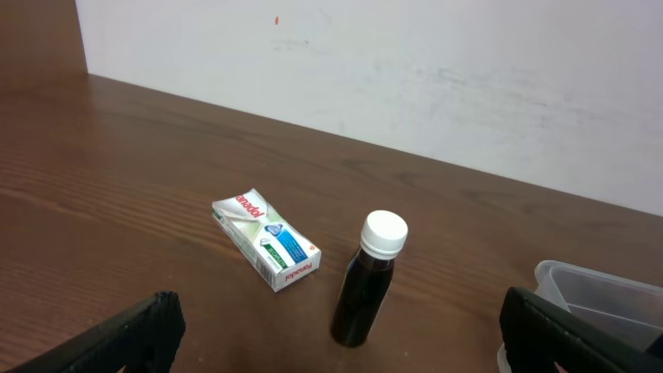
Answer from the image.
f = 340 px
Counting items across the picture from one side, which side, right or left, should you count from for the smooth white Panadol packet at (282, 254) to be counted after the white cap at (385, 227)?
right
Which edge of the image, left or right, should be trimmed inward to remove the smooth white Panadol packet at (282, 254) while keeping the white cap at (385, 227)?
left
